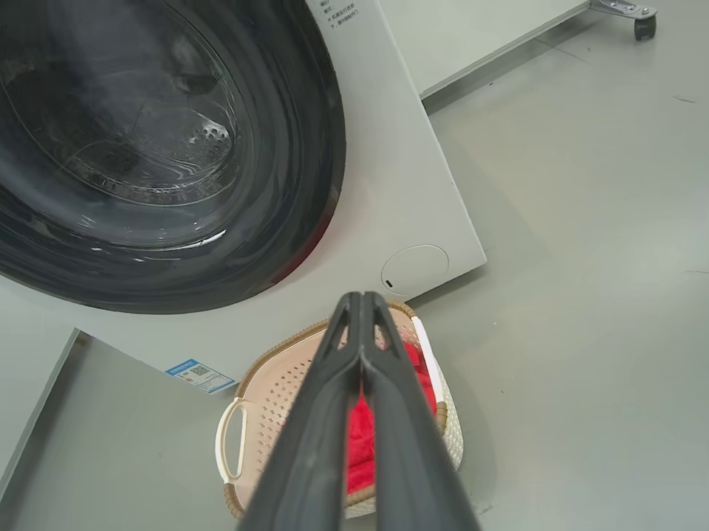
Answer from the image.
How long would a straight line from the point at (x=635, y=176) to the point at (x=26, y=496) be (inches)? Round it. approximately 64 in
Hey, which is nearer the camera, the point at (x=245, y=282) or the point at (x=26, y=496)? the point at (x=245, y=282)
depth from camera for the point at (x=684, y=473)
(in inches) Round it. approximately 12 in
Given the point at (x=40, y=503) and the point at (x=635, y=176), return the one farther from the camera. the point at (x=40, y=503)
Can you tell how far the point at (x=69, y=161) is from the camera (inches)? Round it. approximately 18 in
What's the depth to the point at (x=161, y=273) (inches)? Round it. approximately 20 in
